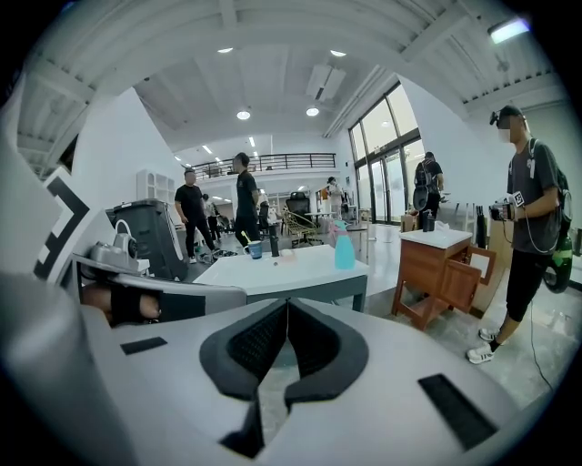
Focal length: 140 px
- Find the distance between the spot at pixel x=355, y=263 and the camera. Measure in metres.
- Around 0.5 metres.
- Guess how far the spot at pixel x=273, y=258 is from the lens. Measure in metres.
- It's about 0.7 metres away.
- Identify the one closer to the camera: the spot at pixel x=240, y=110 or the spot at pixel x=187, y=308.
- The spot at pixel x=187, y=308 is nearer.
